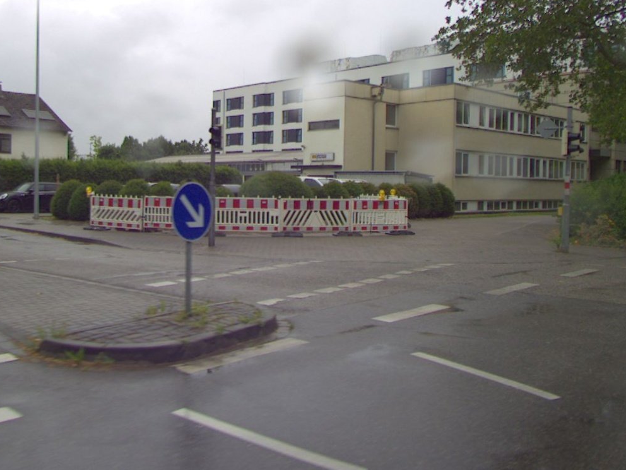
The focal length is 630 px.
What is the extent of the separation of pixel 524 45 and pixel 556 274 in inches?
584

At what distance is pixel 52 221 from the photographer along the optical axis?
21.1 meters

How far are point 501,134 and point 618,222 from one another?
22.0 m

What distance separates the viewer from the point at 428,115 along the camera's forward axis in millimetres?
38021

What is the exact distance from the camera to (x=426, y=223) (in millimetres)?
23460

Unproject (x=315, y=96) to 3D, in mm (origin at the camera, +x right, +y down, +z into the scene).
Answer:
(160, -7770, 36696)

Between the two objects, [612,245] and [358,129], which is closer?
[612,245]

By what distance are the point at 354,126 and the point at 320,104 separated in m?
2.42

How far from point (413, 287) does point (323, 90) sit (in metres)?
27.9

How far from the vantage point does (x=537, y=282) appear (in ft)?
35.3

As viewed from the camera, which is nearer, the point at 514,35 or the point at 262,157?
the point at 514,35

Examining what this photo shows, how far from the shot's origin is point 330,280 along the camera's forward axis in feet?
33.8

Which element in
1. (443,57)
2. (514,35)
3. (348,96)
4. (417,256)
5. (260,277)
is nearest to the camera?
(260,277)

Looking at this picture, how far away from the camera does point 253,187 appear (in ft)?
69.0

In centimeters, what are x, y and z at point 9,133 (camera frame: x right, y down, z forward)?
(-2690, -859, 5204)

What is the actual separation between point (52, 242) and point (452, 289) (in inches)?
403

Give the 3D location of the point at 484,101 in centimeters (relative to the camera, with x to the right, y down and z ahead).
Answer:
(1006, -772, 3913)

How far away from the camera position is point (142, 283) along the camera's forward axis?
363 inches

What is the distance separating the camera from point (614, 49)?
90.8ft

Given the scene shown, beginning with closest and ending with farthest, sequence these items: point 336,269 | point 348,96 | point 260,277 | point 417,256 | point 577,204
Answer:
point 260,277
point 336,269
point 417,256
point 577,204
point 348,96

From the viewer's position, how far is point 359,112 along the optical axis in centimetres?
3619

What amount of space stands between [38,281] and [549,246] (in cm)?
1252

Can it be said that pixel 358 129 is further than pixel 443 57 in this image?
No
